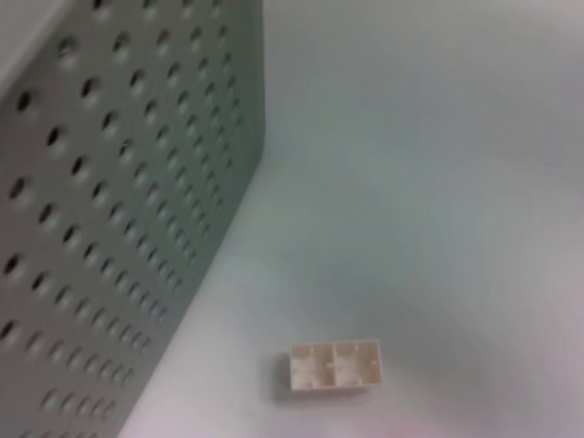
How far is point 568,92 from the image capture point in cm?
24.3

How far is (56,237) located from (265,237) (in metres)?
0.12

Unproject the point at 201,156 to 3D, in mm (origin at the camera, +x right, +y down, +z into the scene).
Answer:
(-24, -18, 155)

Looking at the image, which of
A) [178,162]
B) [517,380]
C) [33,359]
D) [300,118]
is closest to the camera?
[33,359]

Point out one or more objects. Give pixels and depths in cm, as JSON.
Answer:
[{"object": "bin wall", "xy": [109, 228], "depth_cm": 12.1}]

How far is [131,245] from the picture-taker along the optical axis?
134 mm

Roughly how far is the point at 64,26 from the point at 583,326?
0.20 m

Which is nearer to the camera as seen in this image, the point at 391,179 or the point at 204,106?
the point at 204,106

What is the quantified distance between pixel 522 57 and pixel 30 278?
22.8 centimetres

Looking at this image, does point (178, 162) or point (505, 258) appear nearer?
point (178, 162)

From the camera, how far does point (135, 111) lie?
0.11m

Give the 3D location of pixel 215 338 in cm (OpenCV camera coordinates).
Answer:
(-2.6, 4.4, 21.0)

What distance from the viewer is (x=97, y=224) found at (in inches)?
4.53

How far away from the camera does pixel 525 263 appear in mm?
217

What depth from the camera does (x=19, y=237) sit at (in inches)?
3.67

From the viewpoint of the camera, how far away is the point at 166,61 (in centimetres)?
11.6

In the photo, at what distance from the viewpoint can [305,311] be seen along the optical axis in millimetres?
212

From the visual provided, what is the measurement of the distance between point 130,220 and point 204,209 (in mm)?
46
